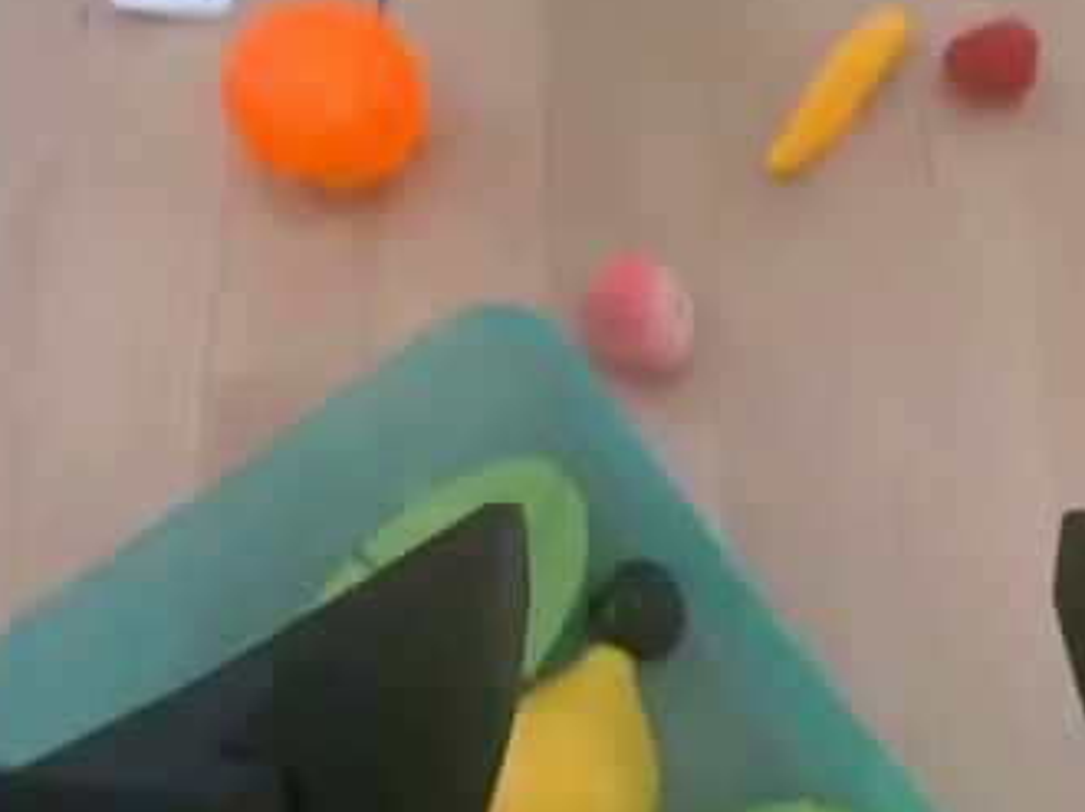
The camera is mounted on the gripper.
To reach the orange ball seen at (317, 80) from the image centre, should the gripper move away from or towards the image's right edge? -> away from
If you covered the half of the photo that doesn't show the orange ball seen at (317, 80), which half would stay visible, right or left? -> left
